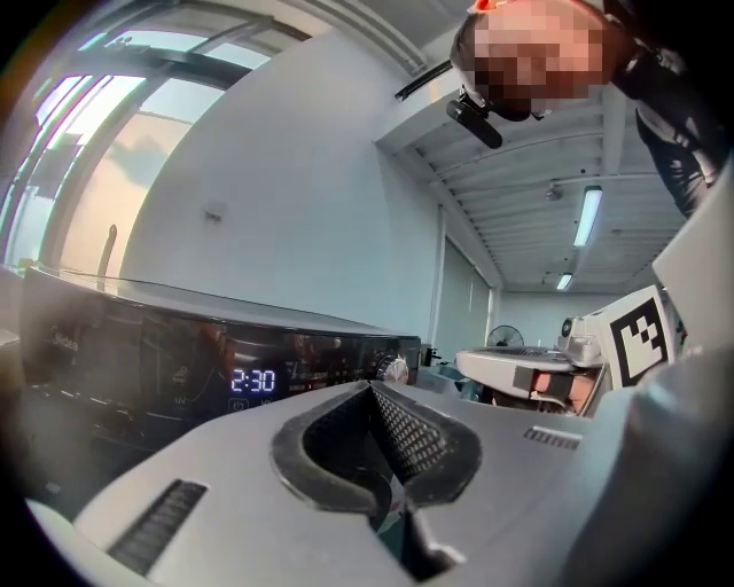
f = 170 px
<question>Estimate how far from the lens the spot at pixel [505, 320] is. Use m. No need to be exact. Digits only.</question>
<answer>4.2</answer>
<question>The spot at pixel [419, 297] from the spot at pixel [505, 320], distance in m? No need to be exact. Digits only.</question>
<answer>4.4</answer>
<question>Estimate the camera's range to the spot at pixel [329, 164]. Use m. No need to be exact. Digits only.</question>
<answer>1.0</answer>
<question>Give the depth of the spot at pixel [437, 164] relative to the camera. Use m. No need to be exact. Digits only.</question>
<answer>1.6</answer>
